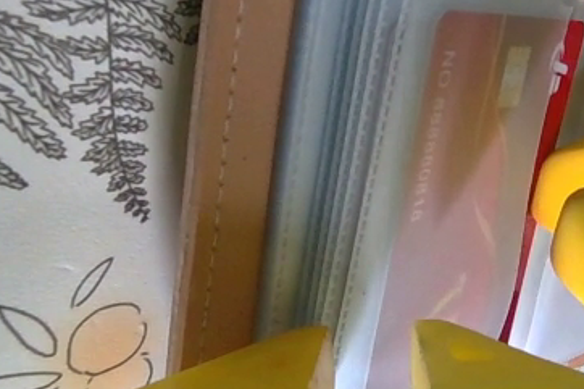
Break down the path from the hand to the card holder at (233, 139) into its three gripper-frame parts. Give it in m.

Left: 0.017 m, up: 0.036 m, back: 0.001 m.

